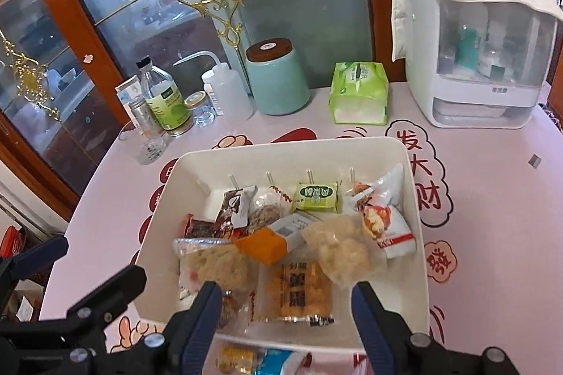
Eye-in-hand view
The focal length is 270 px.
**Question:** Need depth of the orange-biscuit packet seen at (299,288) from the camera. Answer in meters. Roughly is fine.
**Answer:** ~0.28 m

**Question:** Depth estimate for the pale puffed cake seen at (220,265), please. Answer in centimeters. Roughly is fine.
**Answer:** ~32 cm

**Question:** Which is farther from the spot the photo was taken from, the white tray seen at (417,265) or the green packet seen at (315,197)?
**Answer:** the green packet

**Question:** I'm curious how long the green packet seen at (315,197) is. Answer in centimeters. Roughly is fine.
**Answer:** ~6 cm

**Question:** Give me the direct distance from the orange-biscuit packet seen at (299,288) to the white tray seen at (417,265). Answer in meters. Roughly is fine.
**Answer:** ~0.12 m

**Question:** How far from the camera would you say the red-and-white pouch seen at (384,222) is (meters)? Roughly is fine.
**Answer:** ~0.27 m

